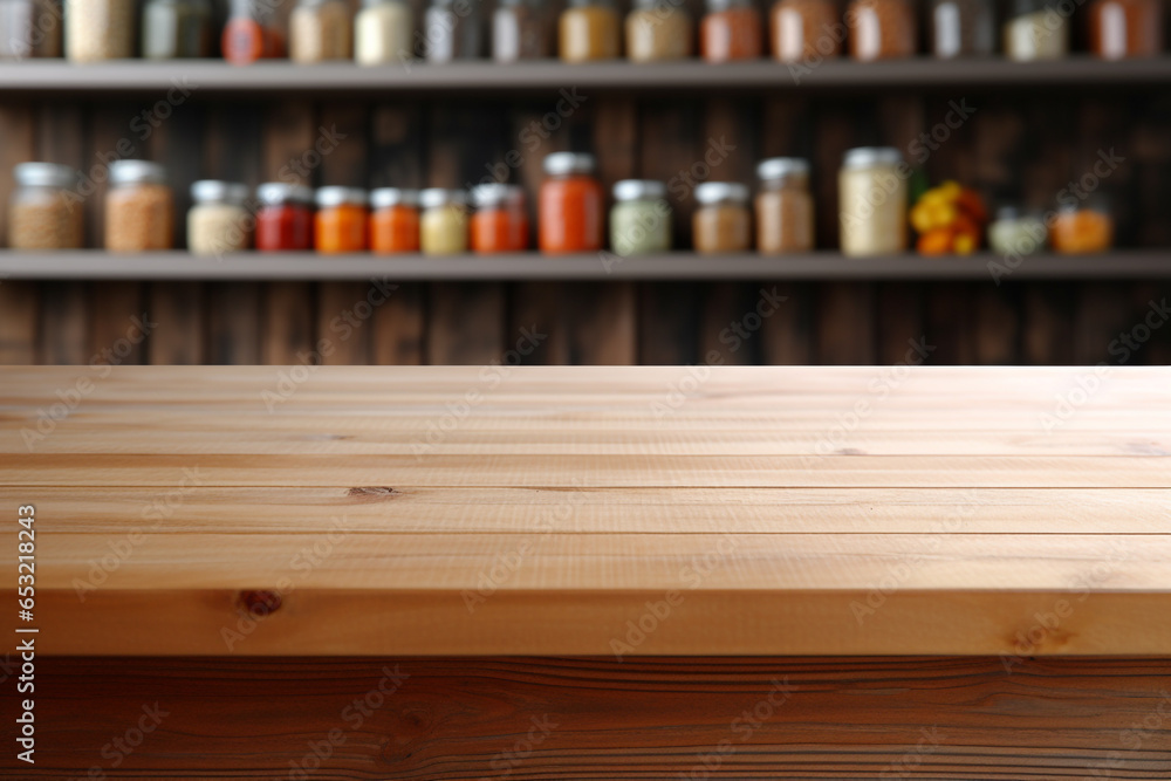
Input: Measure the width of the beige spice jar @ 138,207 from the image.
Output: Around 0.10 meters.
Input: For the orange filled jar @ 570,205, is its width over 0.05 meters? Write 1 for yes and 0 for no.
Output: 1
Input: Looking at this picture, how long is the orange filled jar @ 570,205?
Output: Around 0.14 meters.
Input: Let's figure out how wide the white filled jar @ 872,201 is.
Output: Around 0.09 meters.
Input: If you measured the white filled jar @ 872,201 with a tape, what would you get along its longest side?
Output: Around 0.15 meters.
